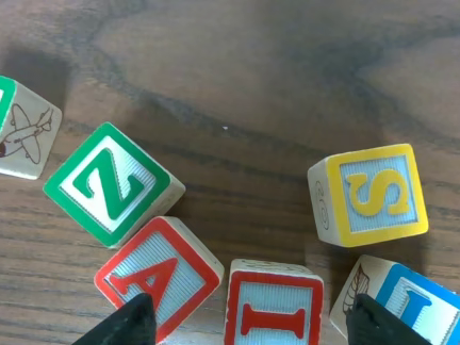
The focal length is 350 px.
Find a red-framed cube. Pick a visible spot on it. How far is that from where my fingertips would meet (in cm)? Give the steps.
Where the fingertips would meet: pixel (246, 314), depth ≈ 9.5 cm
Red-framed cube: pixel (165, 265), depth ≈ 10.6 cm
Ahead = object depth − fingertip depth = 10.6 − 9.5 = 1.1 cm
Right of the fingertips ≈ -2.5 cm
Down from the fingertips ≈ -1.1 cm
Total distance = √(ahead² + right² + down²) = √(1.1² + (-2.5)² + (-1.1)²) = 2.9 cm
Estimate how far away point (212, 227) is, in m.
0.14
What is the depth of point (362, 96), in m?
0.14
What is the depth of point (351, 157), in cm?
11.2
